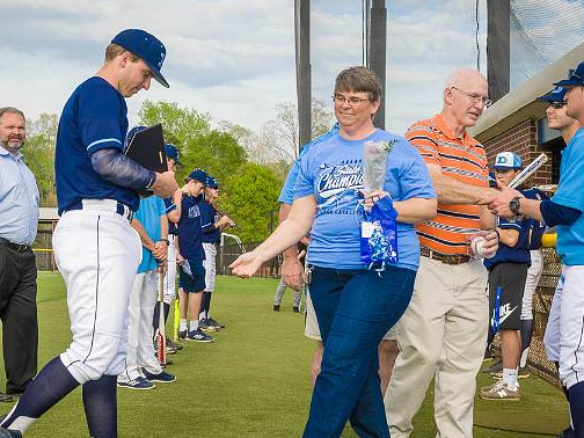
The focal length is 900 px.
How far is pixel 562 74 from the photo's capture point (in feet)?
30.1

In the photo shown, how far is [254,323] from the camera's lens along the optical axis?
14520 mm

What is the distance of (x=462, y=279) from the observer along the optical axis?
5.12m

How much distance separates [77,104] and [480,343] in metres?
2.60

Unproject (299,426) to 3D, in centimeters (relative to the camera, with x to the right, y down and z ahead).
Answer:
(5, 143, 619)

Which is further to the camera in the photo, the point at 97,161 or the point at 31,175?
the point at 31,175

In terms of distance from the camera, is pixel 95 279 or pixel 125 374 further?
pixel 125 374

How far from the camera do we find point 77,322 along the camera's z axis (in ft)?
13.9

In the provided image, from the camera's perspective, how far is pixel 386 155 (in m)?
4.45

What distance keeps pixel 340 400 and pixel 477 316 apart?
3.98 feet

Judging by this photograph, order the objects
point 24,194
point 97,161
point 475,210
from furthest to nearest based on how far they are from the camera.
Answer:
point 24,194
point 475,210
point 97,161

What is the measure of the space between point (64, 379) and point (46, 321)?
10.8 m

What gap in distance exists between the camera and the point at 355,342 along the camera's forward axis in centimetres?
437

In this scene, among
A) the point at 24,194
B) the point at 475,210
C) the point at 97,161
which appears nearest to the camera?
the point at 97,161

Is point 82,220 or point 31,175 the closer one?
point 82,220

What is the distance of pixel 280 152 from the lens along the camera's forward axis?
68.0 meters

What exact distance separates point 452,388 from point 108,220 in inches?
84.8

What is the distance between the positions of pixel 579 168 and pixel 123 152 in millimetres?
2203

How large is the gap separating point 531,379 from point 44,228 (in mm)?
46376

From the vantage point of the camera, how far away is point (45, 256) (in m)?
48.1

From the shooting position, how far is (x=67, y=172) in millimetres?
4370

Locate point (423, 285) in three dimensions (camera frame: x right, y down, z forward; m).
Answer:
(0.74, 0.37, 5.11)

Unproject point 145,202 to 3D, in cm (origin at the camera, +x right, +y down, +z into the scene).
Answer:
(-136, -16, 836)
